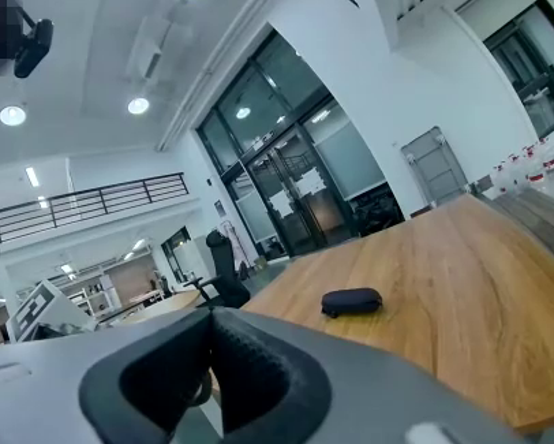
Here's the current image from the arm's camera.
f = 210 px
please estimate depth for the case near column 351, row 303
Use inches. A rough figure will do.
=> Around 18 in
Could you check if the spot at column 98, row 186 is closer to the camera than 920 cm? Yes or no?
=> Yes
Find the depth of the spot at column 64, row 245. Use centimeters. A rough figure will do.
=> Around 273 cm
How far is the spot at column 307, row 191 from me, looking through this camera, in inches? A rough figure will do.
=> Around 162 in
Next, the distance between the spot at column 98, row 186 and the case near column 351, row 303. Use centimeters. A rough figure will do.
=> Around 553 cm
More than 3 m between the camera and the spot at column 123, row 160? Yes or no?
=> Yes
